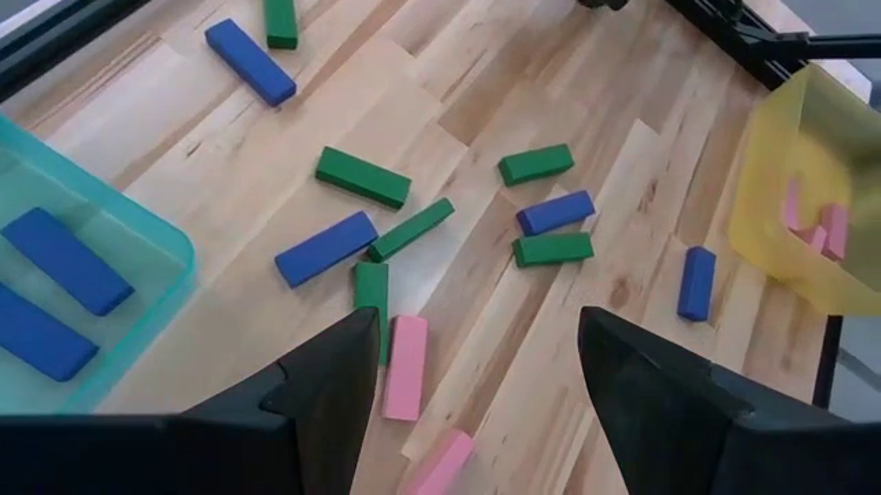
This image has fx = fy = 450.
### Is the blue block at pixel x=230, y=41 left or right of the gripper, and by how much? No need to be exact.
18 cm left, approximately.

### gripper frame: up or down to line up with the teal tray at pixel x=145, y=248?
It's down in the gripper's frame.

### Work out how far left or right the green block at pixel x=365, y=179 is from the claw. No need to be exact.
Close to 7 cm left.

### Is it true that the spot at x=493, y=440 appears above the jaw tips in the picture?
No.

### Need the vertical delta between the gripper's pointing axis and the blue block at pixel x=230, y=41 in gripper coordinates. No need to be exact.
You need 9 cm up.

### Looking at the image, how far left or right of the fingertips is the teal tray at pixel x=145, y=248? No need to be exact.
21 cm left, approximately.

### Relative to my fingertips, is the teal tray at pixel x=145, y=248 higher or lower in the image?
In the image, the teal tray at pixel x=145, y=248 appears higher than the fingertips.

